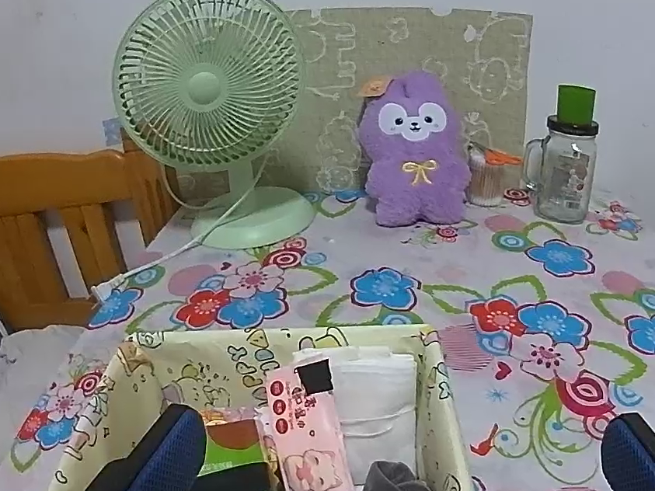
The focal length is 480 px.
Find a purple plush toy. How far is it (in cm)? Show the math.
Pixel: (416, 154)
Edges: (367, 156), (463, 143)
Size in pixels = sqrt((463 - 367)^2 + (156 - 143)^2) = 97 px
Real size: about 13.3 cm
Depth = focal length * real size / size in pixels = 480 * 13.3 / 97 = 65.8 cm
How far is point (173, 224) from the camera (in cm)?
65.3
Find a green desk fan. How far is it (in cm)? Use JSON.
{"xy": [214, 103], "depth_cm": 45.1}
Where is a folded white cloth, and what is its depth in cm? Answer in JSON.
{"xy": [377, 391], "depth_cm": 26.1}
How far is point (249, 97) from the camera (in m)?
0.465
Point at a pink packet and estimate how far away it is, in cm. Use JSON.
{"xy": [311, 453], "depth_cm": 23.7}
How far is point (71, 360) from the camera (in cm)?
38.6
